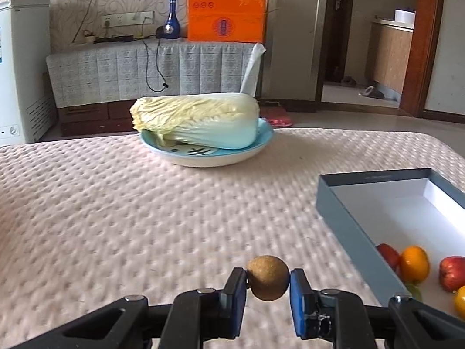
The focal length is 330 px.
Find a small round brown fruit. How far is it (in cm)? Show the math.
Location: (268, 274)
Endpoints: (265, 255), (272, 300)
Size in the image = sqrt((272 - 265)^2 + (300 - 255)^2) = 46 px
Real size: about 2.2 cm
Distance = focal length * real size / size in the image = 330 * 2.2 / 46 = 15.8 cm
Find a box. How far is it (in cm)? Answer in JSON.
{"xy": [408, 207], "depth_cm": 38.7}
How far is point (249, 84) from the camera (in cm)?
170.9
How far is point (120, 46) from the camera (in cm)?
148.1
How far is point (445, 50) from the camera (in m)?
2.238
